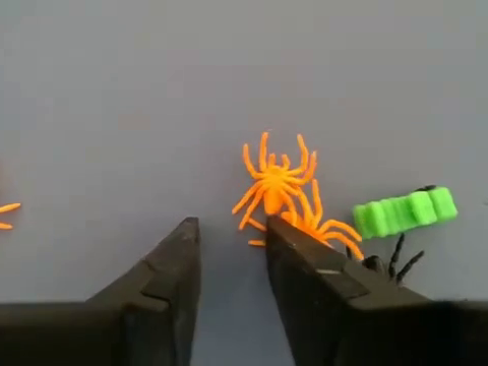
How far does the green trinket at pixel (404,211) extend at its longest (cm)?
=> Around 3.0 centimeters long.
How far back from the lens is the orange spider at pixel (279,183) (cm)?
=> I'd estimate 10.5 centimeters.
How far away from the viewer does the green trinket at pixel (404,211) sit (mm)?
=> Close to 101 millimeters.
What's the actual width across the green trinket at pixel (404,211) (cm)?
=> Maybe 1.1 centimeters.
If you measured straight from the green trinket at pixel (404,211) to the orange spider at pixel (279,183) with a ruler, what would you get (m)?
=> ~0.039 meters
